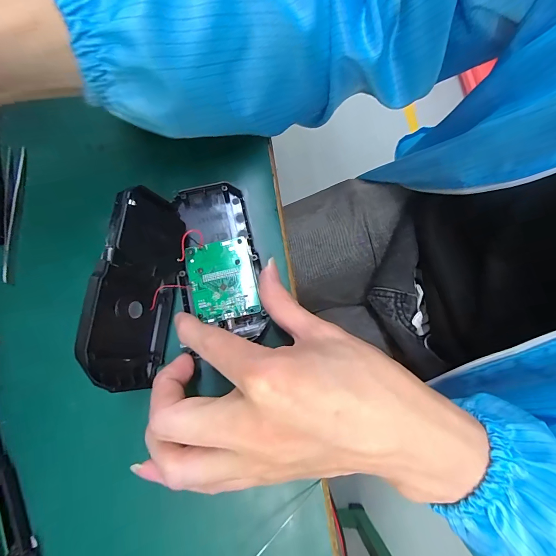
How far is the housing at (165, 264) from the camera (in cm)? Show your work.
Edges: (139, 185), (139, 390)
Actual size ≈ 12.9 cm
Size in the image = 390 − 185 = 205 px
Focal length ≈ 330 px
Distance from the camera = focal length × actual size ÷ size in the image = 330 × 12.9 ÷ 205 = 20.8 cm
